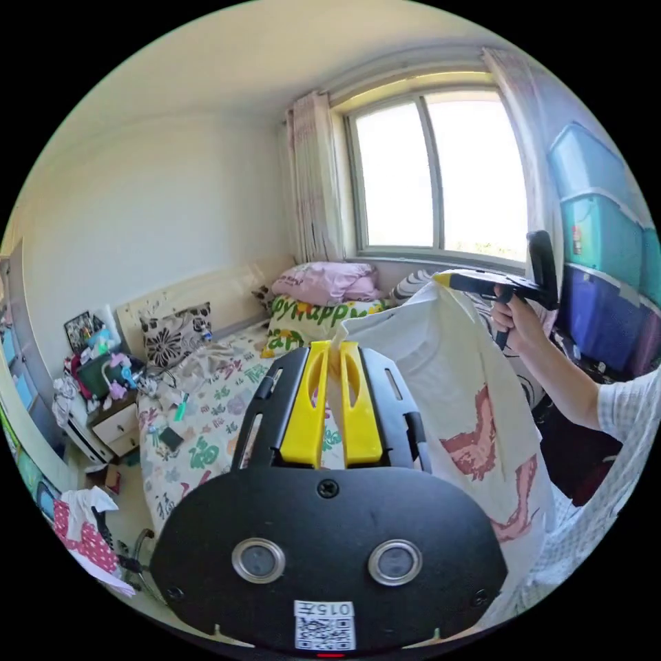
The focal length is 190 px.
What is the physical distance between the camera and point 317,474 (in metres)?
0.05

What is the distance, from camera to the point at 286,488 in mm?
46

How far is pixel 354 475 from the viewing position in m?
0.05

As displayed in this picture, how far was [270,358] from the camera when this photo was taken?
136.1cm

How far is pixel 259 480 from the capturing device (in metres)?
0.05

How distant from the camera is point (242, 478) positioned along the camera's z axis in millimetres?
47

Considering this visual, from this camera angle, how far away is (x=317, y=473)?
5.1 centimetres
